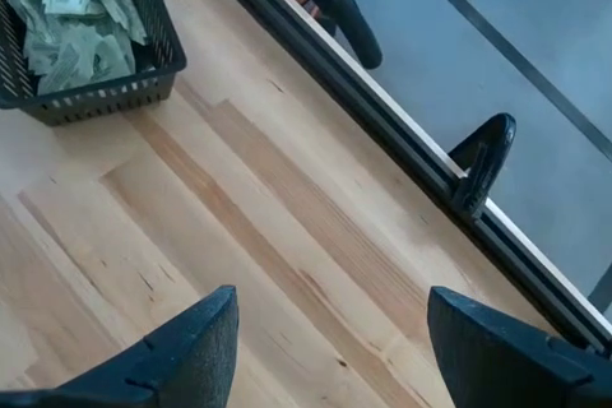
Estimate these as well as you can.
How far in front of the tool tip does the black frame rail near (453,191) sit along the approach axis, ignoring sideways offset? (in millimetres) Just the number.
221
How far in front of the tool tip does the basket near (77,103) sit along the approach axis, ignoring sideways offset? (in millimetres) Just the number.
176
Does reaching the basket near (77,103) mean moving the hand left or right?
left
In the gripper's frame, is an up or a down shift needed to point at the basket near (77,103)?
up
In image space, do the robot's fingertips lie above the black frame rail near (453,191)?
no
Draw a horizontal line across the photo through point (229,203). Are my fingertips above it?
no
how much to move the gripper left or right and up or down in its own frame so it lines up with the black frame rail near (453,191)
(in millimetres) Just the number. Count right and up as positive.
[+109, -31]
